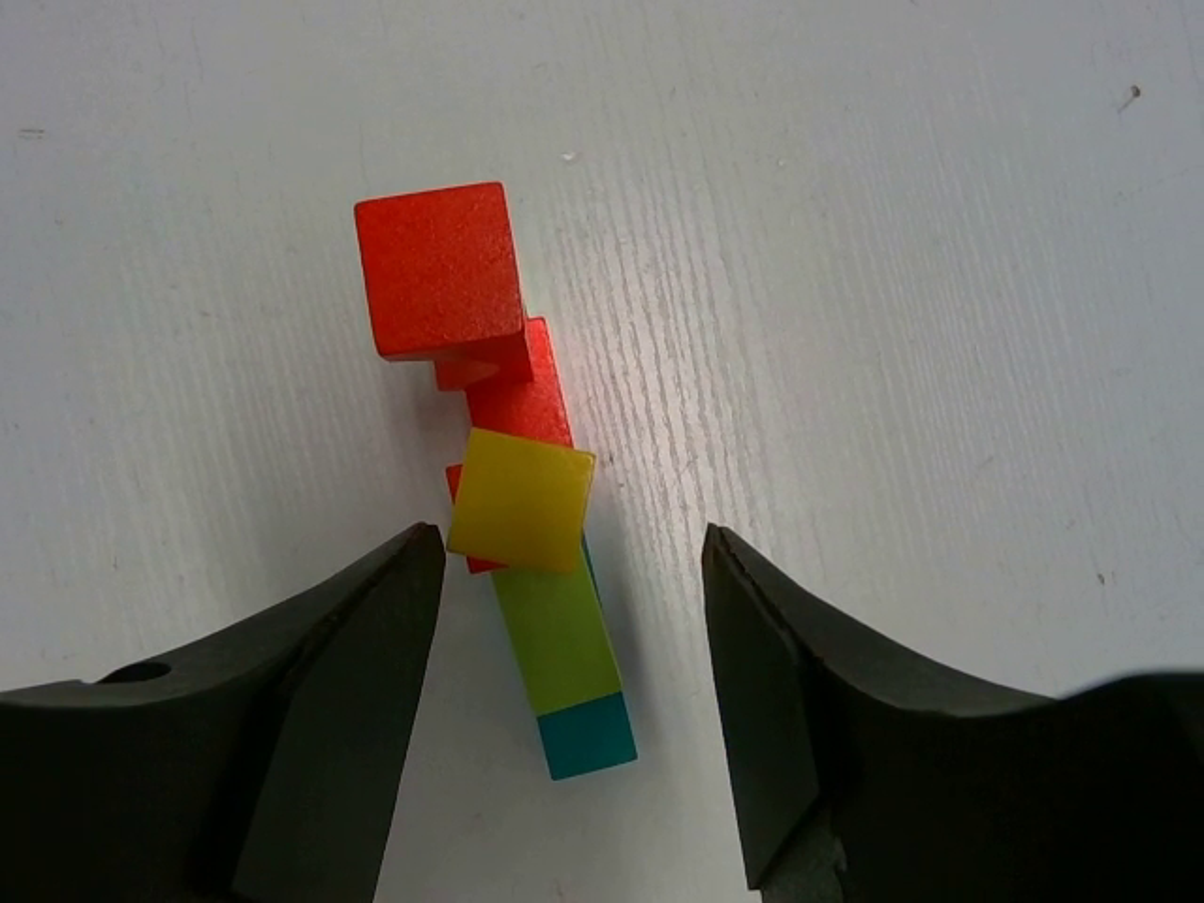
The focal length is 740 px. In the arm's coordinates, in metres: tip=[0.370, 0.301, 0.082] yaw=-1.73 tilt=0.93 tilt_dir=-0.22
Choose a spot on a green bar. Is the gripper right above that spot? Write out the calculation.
Green bar: at (550, 610)
Spot straight below the gripper: (571, 544)
Offset right in the image ≈ -0.004 m
Offset up in the image ≈ -0.020 m
Image right, in the arm's axes = (cos(yaw), sin(yaw)) = (cos(-1.73), sin(-1.73)) = (-0.159, -0.987)
Image up, in the arm's axes = (-sin(yaw), cos(yaw)) = (0.987, -0.159)
Move = offset right * image right + offset up * image up = -0.004 * (-0.159, -0.987) + (-0.020) * (0.987, -0.159) = (-0.019, 0.007) m
Goal = tip + move = (0.370, 0.301) + (-0.019, 0.007) = (0.351, 0.308) m
Length of the move = sqrt((-0.019)^2 + 0.007^2) = 0.02025 m
Lined up (within 0.02 m)? 0.02025 >= 0.02, so no
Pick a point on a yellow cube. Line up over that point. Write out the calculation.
Yellow cube: at (523, 488)
Spot straight below the gripper: (571, 544)
Offset right in the image ≈ -0.009 m
Offset up in the image ≈ 0.012 m
Image right, in the arm's axes = (cos(yaw), sin(yaw)) = (cos(-1.73), sin(-1.73)) = (-0.159, -0.987)
Image up, in the arm's axes = (-sin(yaw), cos(yaw)) = (0.987, -0.159)
Move = offset right * image right + offset up * image up = -0.009 * (-0.159, -0.987) + 0.012 * (0.987, -0.159) = (0.013, 0.007) m
Goal = tip + move = (0.370, 0.301) + (0.013, 0.007) = (0.383, 0.308) m
Length of the move = sqrt(0.013^2 + 0.007^2) = 0.015 m
Lined up before moving (within 0.02 m)? 0.015 < 0.02, so yes
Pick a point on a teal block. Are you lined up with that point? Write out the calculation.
Teal block: at (587, 738)
Spot straight below the gripper: (571, 544)
Offset right in the image ≈ 0.007 m
Offset up in the image ≈ -0.059 m
Image right, in the arm's axes = (cos(yaw), sin(yaw)) = (cos(-1.73), sin(-1.73)) = (-0.159, -0.987)
Image up, in the arm's axes = (-sin(yaw), cos(yaw)) = (0.987, -0.159)
Move = offset right * image right + offset up * image up = 0.007 * (-0.159, -0.987) + (-0.059) * (0.987, -0.159) = (-0.059, 0.002) m
Goal = tip + move = (0.370, 0.301) + (-0.059, 0.002) = (0.311, 0.303) m
Length of the move = sqrt((-0.059)^2 + 0.002^2) = 0.059 m
Lined up (within 0.02 m)? 0.059 >= 0.02, so no
